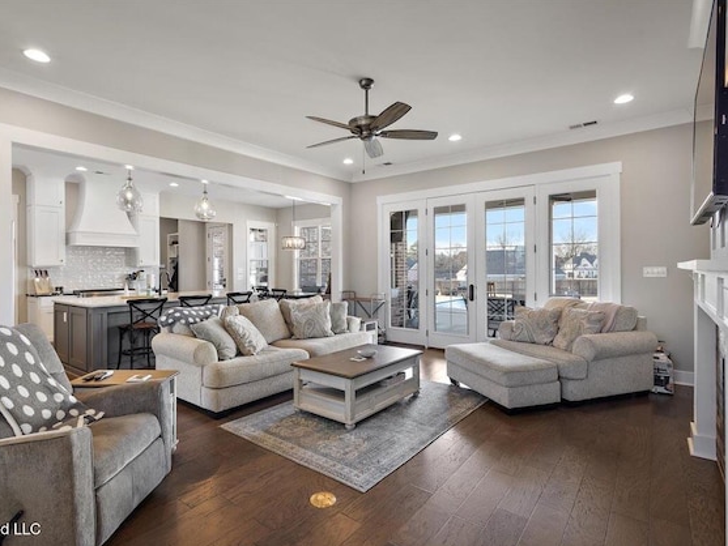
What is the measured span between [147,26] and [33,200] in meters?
5.35

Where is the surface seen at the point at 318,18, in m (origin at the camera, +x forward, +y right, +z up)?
(2.68, -0.31, 1.71)

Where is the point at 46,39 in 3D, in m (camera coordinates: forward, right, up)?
(2.80, -2.32, 1.70)

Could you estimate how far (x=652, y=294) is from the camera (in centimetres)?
471

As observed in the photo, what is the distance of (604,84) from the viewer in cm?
380

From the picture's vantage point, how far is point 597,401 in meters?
3.87

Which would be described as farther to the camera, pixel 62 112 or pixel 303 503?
pixel 62 112

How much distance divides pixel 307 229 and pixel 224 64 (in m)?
6.58

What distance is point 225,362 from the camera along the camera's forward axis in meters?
3.47

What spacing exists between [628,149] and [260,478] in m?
5.14

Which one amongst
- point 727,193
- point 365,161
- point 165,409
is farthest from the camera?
point 365,161

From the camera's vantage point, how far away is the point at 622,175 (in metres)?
4.83

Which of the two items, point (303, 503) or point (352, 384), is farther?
point (352, 384)

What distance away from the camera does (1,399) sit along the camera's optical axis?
5.61 feet

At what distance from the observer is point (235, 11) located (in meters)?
2.57

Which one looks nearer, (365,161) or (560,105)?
(560,105)

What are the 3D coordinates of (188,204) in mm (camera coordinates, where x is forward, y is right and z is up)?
(8550, -3847, 1500)

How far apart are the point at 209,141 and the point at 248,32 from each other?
230cm

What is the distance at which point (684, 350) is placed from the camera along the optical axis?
4.55 metres

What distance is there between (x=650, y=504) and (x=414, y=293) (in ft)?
14.6

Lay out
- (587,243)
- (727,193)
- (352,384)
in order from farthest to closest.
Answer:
1. (587,243)
2. (352,384)
3. (727,193)

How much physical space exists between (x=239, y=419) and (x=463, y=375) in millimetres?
2226

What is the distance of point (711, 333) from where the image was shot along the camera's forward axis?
8.93ft
